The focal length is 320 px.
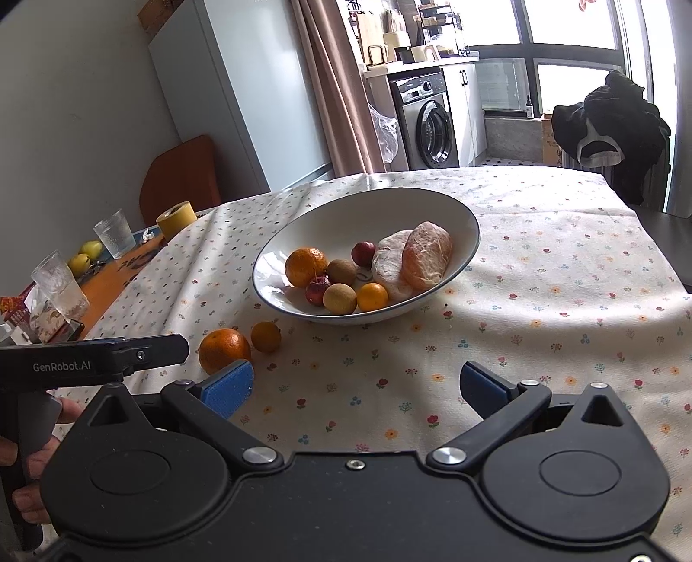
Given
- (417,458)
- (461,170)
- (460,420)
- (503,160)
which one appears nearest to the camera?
(417,458)

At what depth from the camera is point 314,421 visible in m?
0.19

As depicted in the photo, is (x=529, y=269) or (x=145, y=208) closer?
(x=529, y=269)

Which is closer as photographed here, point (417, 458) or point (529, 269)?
point (417, 458)

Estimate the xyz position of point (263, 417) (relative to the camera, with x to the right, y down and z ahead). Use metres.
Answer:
(-0.064, 0.092, 0.205)

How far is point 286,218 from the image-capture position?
463 millimetres

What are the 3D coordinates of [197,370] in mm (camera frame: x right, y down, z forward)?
(-139, 75, 255)

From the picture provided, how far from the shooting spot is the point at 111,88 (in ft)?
2.85

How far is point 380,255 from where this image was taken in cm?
27.5

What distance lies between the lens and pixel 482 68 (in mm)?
2110

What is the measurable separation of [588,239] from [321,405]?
0.29m

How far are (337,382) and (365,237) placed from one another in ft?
0.58

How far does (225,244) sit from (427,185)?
1.019ft

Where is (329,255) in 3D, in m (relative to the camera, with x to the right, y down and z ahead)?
(-0.026, -0.031, 0.338)

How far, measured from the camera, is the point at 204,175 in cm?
103.3

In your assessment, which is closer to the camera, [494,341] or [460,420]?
[460,420]

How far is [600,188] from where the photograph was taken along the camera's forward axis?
334mm

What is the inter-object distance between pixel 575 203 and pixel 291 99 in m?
1.05

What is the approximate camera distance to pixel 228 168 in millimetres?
1093

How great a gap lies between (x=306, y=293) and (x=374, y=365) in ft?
0.30

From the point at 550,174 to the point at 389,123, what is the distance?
115.6 centimetres

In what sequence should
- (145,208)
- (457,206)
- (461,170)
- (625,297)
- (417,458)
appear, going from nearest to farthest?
(417,458), (625,297), (457,206), (461,170), (145,208)

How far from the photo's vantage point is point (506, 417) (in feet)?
0.23
